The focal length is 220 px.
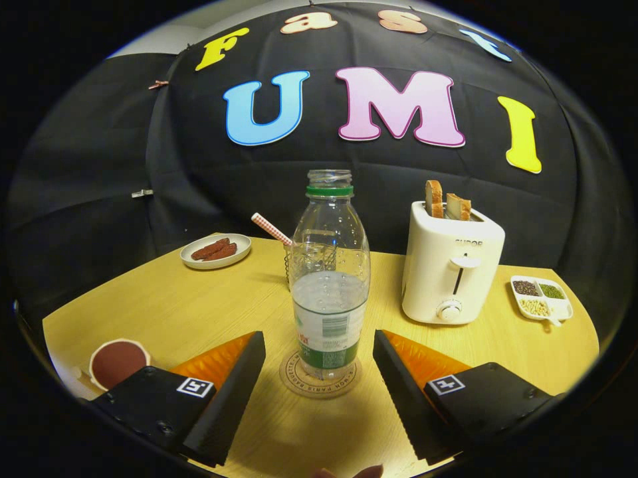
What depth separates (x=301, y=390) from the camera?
176 mm

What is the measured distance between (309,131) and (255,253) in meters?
0.415

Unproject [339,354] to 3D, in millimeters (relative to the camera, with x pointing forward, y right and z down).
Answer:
(163, 17, 114)

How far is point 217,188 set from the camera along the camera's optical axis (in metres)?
0.721

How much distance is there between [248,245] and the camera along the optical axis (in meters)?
0.551

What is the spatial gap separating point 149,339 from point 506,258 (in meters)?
0.896

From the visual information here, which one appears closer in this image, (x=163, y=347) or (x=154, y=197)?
(x=163, y=347)

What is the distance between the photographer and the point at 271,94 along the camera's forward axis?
0.532 m

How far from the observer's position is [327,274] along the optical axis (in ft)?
0.452

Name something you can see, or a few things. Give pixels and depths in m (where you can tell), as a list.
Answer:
- toaster [451, 269]: 0.227 m
- plate [216, 251]: 0.518 m
- checked straw [270, 228]: 0.295 m
- divided dish [541, 298]
- bottle [329, 279]: 0.138 m
- round coaster [317, 384]: 0.183 m

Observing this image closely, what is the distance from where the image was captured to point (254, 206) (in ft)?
2.286

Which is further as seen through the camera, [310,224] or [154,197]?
[154,197]

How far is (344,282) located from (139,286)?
0.520 m

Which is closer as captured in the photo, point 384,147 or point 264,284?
point 264,284

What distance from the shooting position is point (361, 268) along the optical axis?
145 millimetres

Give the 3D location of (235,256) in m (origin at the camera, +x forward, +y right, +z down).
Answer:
(0.479, -0.194, 0.046)

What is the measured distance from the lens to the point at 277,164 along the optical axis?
2.012ft

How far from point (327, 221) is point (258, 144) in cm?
60.8
